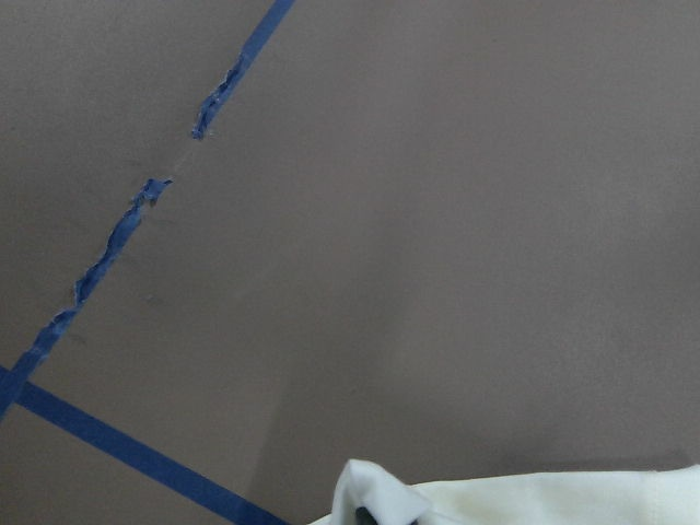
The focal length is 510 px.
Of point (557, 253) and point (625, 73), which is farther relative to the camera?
point (625, 73)

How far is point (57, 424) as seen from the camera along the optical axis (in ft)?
0.714

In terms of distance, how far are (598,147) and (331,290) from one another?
17.2cm

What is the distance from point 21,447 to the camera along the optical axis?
0.214 m

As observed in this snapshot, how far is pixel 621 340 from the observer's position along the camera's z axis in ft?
0.820

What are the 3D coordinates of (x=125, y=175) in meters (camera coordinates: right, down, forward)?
(-0.113, -0.045, 0.256)

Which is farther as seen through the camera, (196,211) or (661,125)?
(661,125)

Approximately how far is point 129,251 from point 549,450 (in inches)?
8.57

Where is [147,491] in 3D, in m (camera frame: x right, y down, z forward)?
(-0.085, 0.095, 0.212)

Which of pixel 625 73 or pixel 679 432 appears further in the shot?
pixel 625 73

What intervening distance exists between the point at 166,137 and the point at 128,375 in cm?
12.2

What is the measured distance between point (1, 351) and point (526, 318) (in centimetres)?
24.4

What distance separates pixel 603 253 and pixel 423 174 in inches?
4.01

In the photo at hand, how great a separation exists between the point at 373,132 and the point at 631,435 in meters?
0.196

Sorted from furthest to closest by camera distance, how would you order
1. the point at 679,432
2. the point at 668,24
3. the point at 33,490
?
1. the point at 668,24
2. the point at 679,432
3. the point at 33,490

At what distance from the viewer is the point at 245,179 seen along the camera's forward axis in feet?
0.856

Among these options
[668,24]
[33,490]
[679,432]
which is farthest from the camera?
[668,24]

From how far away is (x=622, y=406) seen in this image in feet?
0.787

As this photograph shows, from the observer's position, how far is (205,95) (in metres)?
0.274

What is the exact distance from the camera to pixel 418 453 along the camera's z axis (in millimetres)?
226

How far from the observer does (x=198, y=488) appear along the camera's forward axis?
8.45 inches

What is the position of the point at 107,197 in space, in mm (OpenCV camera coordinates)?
(-120, -33, 252)

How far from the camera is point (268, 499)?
0.215 meters
